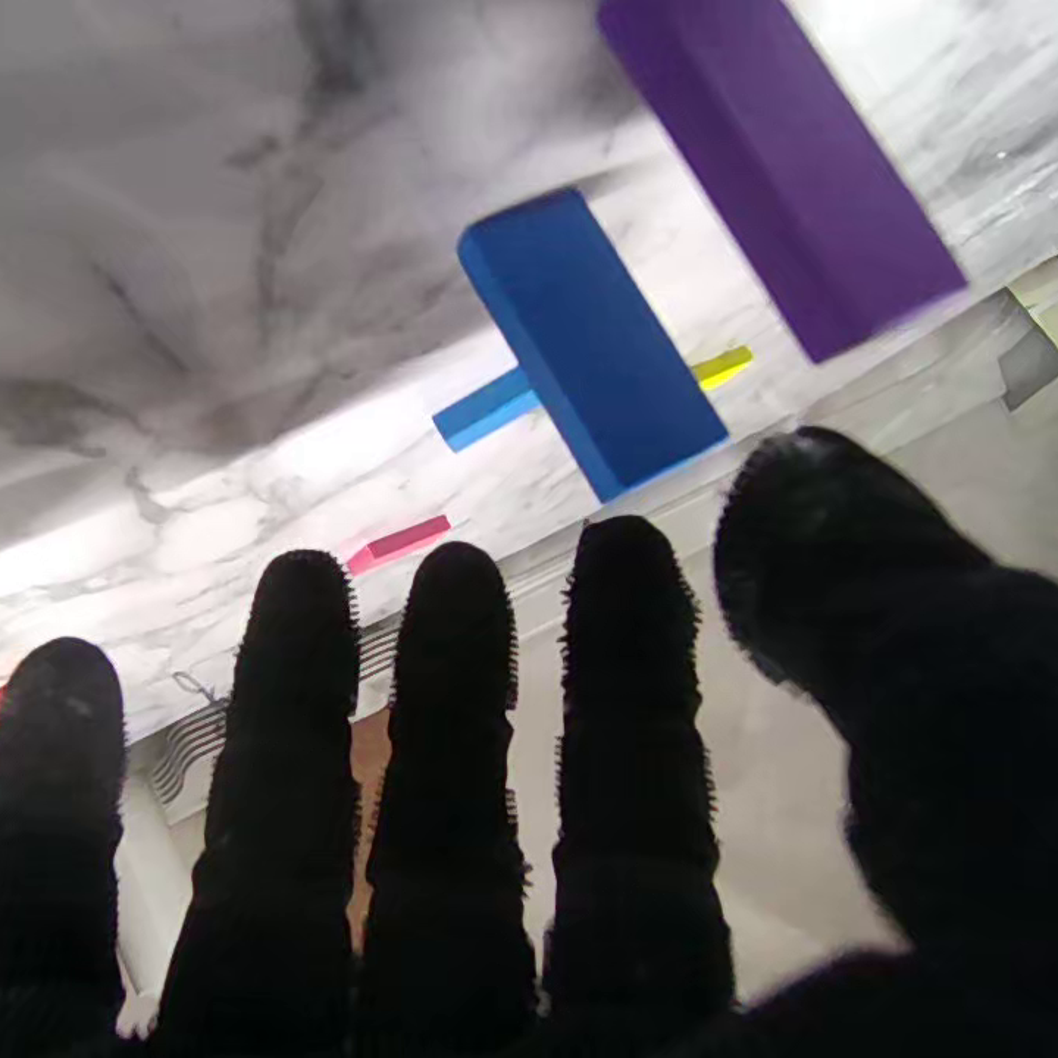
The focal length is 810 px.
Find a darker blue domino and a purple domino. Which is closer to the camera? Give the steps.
Darker blue domino: pixel (591, 337), depth ~ 11.1 cm
Purple domino: pixel (781, 169), depth ~ 7.7 cm
Comparison: 7.7 < 11.1
Closer to the camera: purple domino
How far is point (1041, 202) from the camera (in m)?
0.348
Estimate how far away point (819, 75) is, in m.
0.080
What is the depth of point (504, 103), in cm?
9.0
